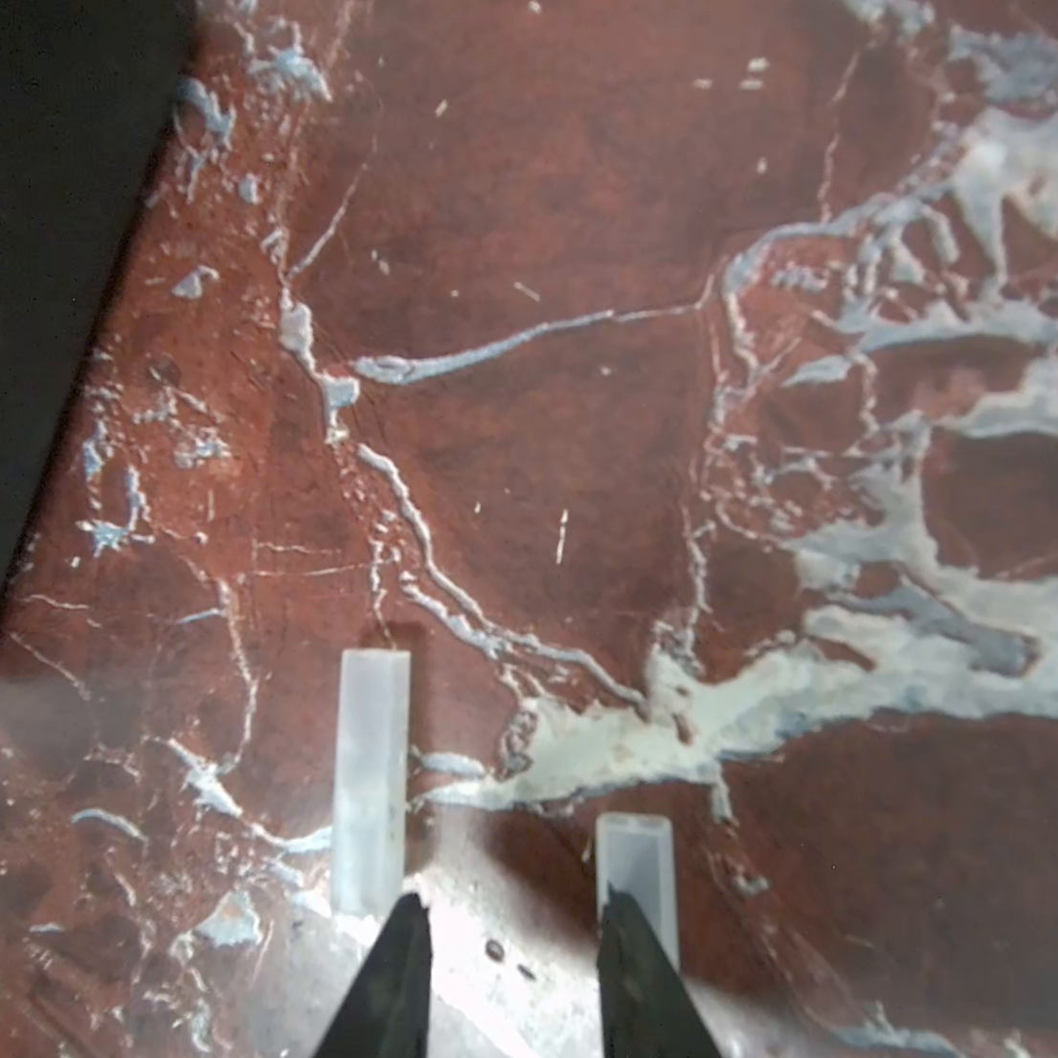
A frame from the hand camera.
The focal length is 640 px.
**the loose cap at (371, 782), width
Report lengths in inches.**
0.5 inches

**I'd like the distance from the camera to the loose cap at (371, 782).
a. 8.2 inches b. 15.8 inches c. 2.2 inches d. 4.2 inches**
d

